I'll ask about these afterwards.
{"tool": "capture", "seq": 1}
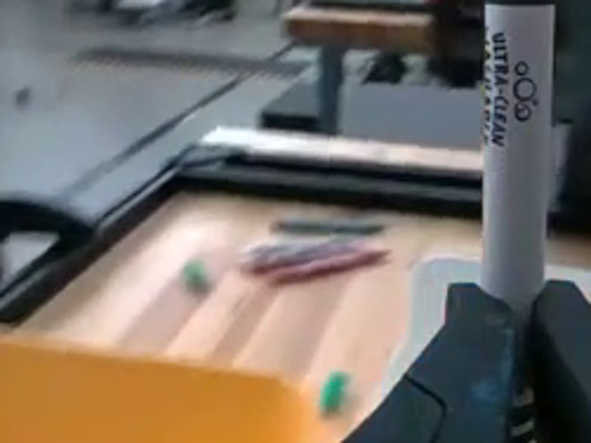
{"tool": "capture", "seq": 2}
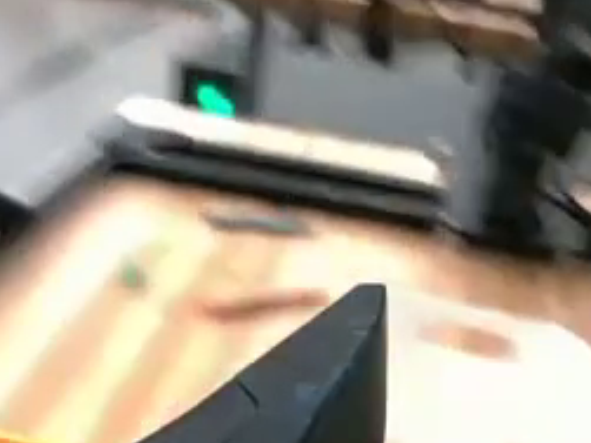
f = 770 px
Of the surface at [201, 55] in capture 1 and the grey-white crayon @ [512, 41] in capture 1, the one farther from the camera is the surface at [201, 55] in capture 1.
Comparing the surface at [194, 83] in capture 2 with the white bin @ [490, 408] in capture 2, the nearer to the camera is the white bin @ [490, 408] in capture 2.
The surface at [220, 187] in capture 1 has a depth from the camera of 70.3 centimeters.
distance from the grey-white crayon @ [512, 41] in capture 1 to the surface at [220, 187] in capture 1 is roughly 62.3 centimeters
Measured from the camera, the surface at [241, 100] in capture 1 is 407.0 centimeters away.
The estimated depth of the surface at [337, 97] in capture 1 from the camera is 166.8 centimeters.
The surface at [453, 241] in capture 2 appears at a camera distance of 67.5 centimeters.
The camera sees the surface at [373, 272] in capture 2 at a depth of 62.2 centimeters.
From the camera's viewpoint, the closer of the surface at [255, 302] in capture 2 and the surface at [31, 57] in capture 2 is the surface at [255, 302] in capture 2.
